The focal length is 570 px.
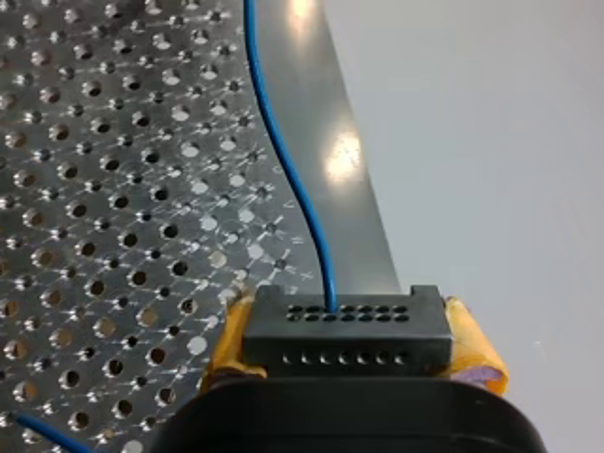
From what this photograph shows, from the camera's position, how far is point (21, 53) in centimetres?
29.9

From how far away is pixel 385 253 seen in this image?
31.1cm

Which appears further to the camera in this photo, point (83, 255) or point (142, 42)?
point (142, 42)

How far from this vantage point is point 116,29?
308mm

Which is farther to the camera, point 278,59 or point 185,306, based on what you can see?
point 278,59

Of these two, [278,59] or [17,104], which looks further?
[278,59]

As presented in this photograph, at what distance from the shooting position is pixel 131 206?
0.962 ft

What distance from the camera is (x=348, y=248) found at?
0.308m

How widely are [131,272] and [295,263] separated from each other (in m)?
0.082

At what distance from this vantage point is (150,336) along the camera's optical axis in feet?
0.933

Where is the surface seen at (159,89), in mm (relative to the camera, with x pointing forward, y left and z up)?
(306, 74, 72)

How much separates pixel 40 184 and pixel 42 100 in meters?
0.043

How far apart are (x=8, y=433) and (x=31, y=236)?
0.091m

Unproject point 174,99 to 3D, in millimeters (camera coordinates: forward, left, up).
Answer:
(306, 67, 67)

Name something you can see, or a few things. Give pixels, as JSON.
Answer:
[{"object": "black connector", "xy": [346, 335]}, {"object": "blue cable", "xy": [302, 202]}]

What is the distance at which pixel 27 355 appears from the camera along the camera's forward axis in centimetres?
27.5

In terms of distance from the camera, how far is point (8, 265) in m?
0.281

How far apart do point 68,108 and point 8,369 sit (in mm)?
130
